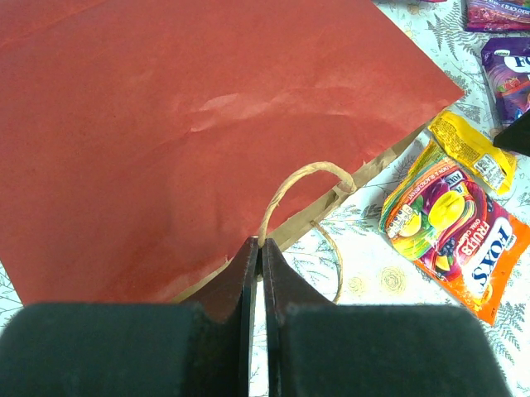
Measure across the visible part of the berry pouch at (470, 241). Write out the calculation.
Real size ≈ 16.9 cm
Edges: (399, 183), (509, 273)
Size in pixels = √((509 − 399)² + (273 − 183)²) = 142 px
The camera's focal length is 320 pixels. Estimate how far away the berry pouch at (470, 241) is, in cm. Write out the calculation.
Distance from the camera = focal length × real size / size in pixels = 320 × 16.9 / 142 = 38.1 cm
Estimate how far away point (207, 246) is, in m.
0.182
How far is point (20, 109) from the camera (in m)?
0.195
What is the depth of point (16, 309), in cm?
28.5
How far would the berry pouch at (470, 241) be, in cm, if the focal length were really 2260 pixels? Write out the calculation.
Distance from the camera = focal length × real size / size in pixels = 2260 × 16.9 / 142 = 269.0 cm
